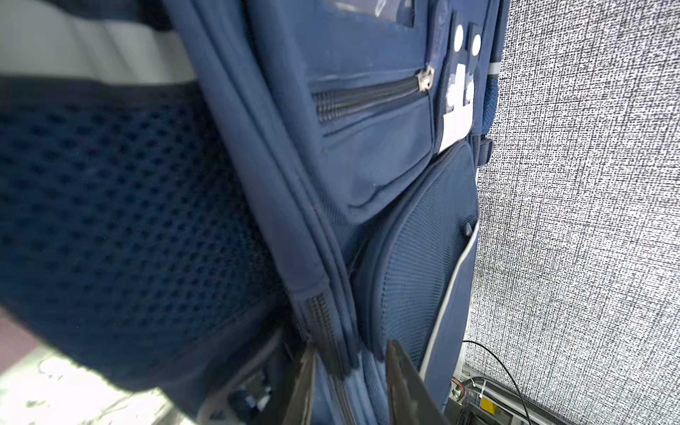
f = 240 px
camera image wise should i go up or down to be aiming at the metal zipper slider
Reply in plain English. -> To line up on the metal zipper slider, the camera view shows the gripper should go up.
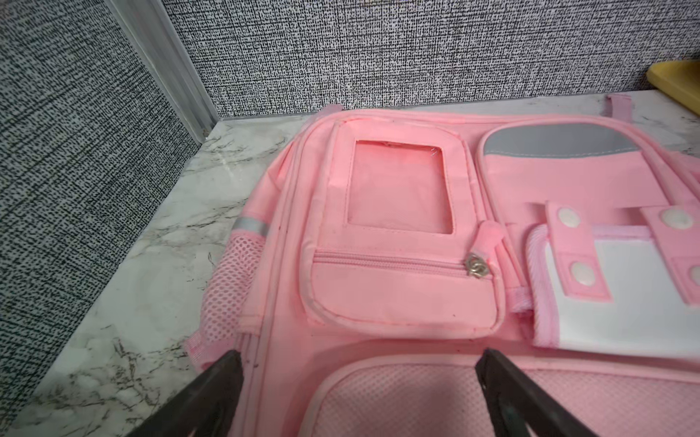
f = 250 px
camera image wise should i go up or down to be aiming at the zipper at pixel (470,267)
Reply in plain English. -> To line up on the zipper, the camera view shows the gripper should go up.
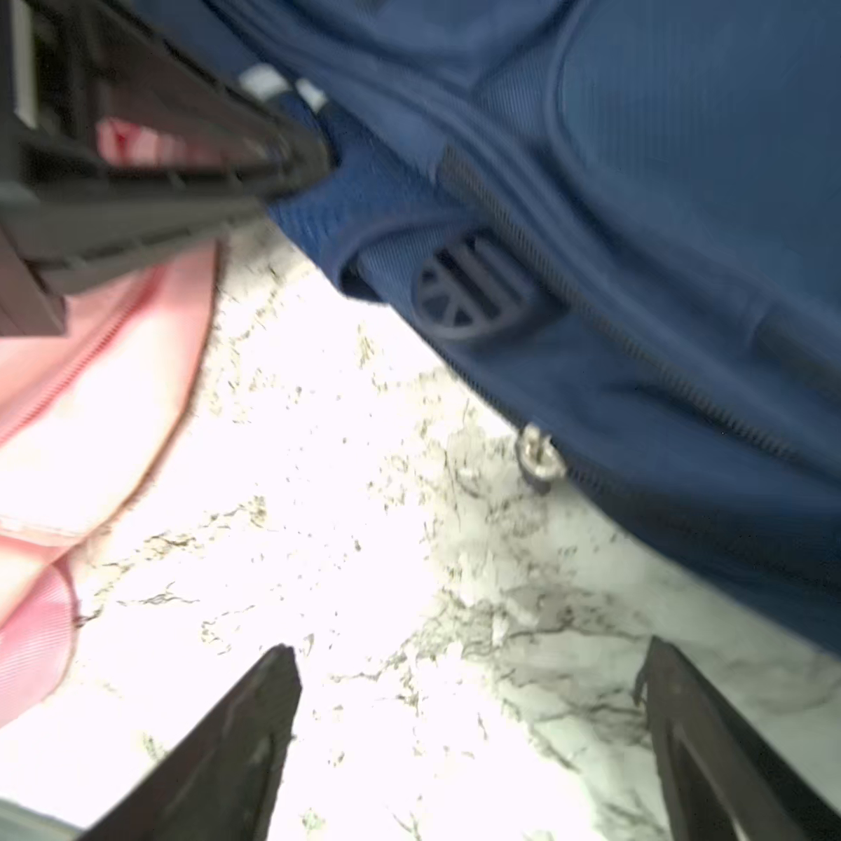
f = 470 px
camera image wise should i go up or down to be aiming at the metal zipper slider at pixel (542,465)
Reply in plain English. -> To line up on the metal zipper slider at pixel (542,465), the camera view shows the gripper should go up.
